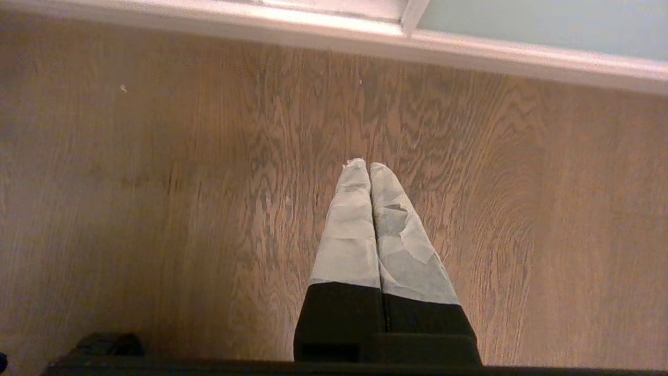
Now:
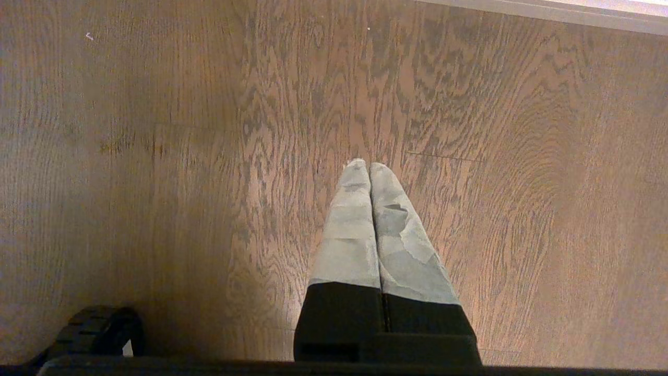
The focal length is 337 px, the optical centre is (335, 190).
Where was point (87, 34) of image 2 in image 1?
[122, 87]
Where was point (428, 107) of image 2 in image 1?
[413, 147]
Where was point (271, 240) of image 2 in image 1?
[272, 268]
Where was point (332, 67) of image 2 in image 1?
[329, 113]
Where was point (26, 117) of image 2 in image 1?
[60, 155]
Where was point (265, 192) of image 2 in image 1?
[269, 223]
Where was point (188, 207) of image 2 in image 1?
[197, 236]
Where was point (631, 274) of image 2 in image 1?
[612, 300]
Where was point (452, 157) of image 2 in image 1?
[437, 191]
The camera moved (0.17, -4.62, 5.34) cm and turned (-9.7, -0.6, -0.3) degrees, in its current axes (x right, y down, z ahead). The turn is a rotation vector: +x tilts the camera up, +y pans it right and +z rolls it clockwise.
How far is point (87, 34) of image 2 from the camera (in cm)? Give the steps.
In image 1: (122, 87)
Lens distortion: small
With the camera's turn undone = (122, 87) rotated by (9.7, 0.6, 0.3) degrees = (113, 20)
Disparity in x = 113 − 87 = 26 px
Pixels from centre = 113 − 335 = -222 px
Depth = (focal length × move right − pixels from centre × move ahead) ÷ disparity = (337 × 0.17 − (-222) × 5.34) ÷ 26 = (57.29 − (-1185.48)) ÷ 26 = 1242.77 ÷ 26 = 47.8 cm
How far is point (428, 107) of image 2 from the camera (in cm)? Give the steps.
In image 1: (413, 147)
Lens distortion: small
With the camera's turn undone = (413, 147) rotated by (9.7, 0.6, 0.3) degrees = (420, 87)
Disparity in y = 87 − 107 = -20 px
Pixels from centre = 87 − 190 = -103 px
Depth = (focal length × move down − pixels from centre × move ahead) ÷ disparity = (337 × (-4.62) − (-103) × 5.34) ÷ (-20) = (-1556.94 − (-550.02)) ÷ (-20) = -1006.92 ÷ (-20) = 50.3 cm
